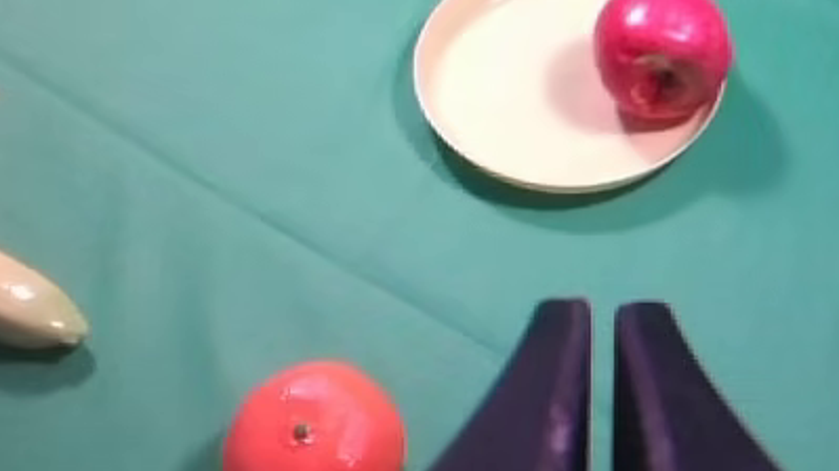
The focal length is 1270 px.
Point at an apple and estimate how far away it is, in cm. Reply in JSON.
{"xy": [661, 36], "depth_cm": 66.1}
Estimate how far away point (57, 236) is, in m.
0.644
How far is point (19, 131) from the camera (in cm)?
68.8
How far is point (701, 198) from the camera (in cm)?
67.7
